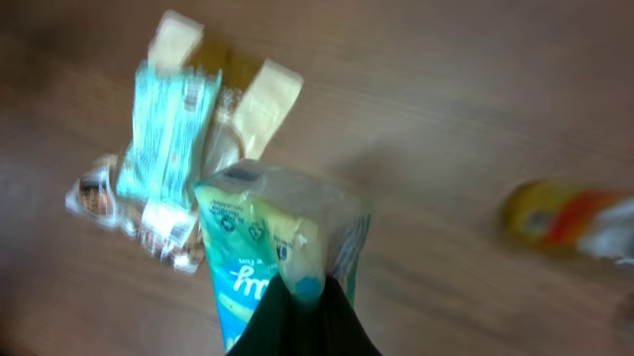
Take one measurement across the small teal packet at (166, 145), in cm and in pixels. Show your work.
Actual size ≈ 11.8 cm
Edges: (157, 199), (179, 72)
Apparent size = √((179 − 157)² + (199 − 72)²) = 129 px
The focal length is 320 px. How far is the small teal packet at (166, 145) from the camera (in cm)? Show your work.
Depth = focal length × actual size / apparent size = 320 × 11.8 / 129 = 29.3 cm
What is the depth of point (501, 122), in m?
0.288
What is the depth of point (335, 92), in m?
0.315
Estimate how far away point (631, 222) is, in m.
0.165
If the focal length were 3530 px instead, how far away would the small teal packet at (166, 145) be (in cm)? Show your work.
Depth = focal length × actual size / apparent size = 3530 × 11.8 / 129 = 322.9 cm
